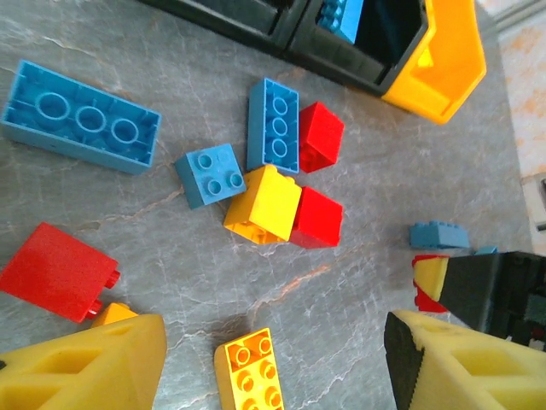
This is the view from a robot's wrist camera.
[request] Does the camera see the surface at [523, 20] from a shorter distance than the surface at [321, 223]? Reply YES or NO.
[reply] NO
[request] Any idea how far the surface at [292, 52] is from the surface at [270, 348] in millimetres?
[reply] About 201 mm.
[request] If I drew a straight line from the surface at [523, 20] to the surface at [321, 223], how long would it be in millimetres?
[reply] Roughly 775 mm in a straight line.
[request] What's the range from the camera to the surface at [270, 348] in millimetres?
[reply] Around 199 mm.
